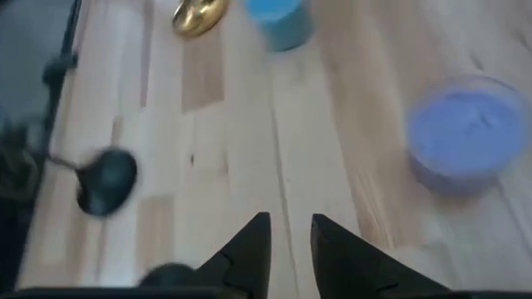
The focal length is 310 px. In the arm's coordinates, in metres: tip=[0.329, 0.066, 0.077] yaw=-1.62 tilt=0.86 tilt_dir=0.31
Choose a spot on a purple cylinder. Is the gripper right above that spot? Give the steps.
Purple cylinder: at (467, 125)
Going straight down, the gripper lands at: (337, 262)
Offset right in the image ≈ 0.072 m
Offset up in the image ≈ 0.053 m
Image right, in the arm's axes = (cos(yaw), sin(yaw)) = (cos(-1.62), sin(-1.62)) = (-0.049, -0.999)
Image up, in the arm's axes = (-sin(yaw), cos(yaw)) = (0.999, -0.049)
Move = offset right × image right + offset up × image up = 0.072 × (-0.049, -0.999) + 0.053 × (0.999, -0.049) = (0.049, -0.075) m
Target = tip + move = (0.329, 0.066) + (0.049, -0.075) = (0.378, -0.009) m
Length of the move = √(0.049² + (-0.075)²) = 0.090 m
Lined up (within 0.02 m)? 0.090 ≥ 0.02, so no
